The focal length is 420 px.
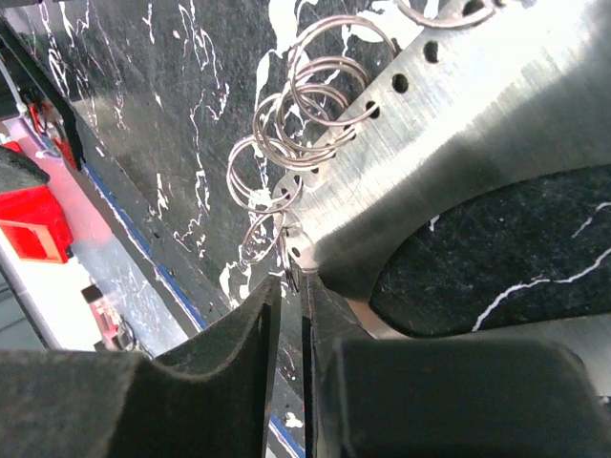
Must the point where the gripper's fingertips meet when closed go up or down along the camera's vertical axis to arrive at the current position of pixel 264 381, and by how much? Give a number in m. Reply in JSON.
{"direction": "down", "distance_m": 0.024}

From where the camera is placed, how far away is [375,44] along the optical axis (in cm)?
9.0

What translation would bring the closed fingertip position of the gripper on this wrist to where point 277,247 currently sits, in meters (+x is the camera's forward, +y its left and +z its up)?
(0.017, 0.005, 0.012)

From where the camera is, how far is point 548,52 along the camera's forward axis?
2.63 inches

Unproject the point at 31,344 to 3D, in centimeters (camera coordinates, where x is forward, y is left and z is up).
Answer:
(196.9, 131.3, -55.5)

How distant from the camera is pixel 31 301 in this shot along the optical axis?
205.2 cm

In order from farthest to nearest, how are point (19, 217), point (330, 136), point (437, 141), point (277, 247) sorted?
point (19, 217) → point (277, 247) → point (330, 136) → point (437, 141)

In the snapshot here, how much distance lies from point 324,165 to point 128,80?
134 mm

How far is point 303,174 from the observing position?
0.129m

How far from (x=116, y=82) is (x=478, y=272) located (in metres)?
0.202

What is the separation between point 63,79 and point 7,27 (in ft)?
0.412

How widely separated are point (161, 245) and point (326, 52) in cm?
22.7

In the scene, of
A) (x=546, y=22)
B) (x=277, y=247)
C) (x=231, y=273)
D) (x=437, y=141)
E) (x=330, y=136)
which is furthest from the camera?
(x=231, y=273)

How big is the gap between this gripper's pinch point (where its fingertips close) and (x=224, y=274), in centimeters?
8.4

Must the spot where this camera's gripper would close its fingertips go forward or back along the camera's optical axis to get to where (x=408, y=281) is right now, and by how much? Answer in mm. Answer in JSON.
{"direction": "back", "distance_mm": 32}

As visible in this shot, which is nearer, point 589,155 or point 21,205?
point 589,155

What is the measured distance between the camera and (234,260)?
205 millimetres

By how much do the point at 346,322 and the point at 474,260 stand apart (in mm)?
33

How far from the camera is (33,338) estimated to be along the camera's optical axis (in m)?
1.984

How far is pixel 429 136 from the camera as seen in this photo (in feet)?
0.296

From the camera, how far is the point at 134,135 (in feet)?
0.759

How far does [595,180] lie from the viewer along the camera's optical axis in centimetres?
7.0

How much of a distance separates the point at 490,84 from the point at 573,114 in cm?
1.5

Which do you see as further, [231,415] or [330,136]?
[330,136]

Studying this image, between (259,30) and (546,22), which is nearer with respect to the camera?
(546,22)

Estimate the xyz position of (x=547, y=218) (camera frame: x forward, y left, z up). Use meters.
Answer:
(0.079, -0.047, 0.002)

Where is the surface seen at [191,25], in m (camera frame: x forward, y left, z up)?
(0.140, 0.039, 0.069)
